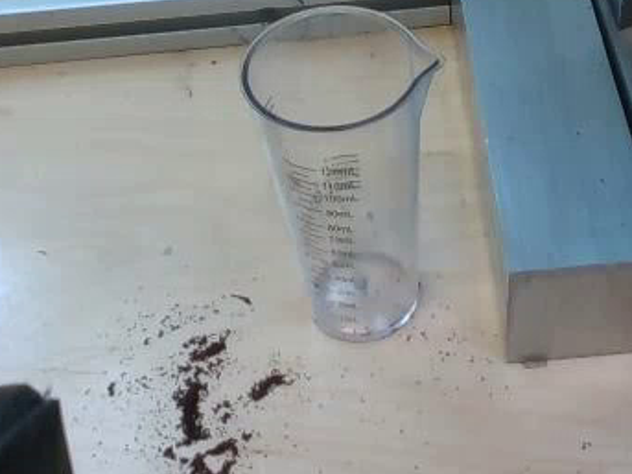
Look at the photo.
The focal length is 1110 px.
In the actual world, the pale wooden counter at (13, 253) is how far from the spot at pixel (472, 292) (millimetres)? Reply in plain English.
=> Roughly 177 mm.
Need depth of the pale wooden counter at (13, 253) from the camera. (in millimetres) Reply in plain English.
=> Maybe 442 mm.
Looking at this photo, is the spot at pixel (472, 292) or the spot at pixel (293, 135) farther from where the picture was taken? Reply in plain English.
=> The spot at pixel (472, 292) is the farther one.
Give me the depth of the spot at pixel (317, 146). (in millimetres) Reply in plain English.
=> I'd estimate 318 mm.
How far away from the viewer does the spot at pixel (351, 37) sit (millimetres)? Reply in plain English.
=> Its depth is about 342 mm.
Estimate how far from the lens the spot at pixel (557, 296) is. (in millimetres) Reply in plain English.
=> 357 mm.
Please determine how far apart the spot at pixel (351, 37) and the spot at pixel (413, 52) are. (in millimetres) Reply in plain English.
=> That's roughly 22 mm.
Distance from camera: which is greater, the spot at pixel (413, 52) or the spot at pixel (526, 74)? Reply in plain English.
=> The spot at pixel (526, 74) is the farther one.
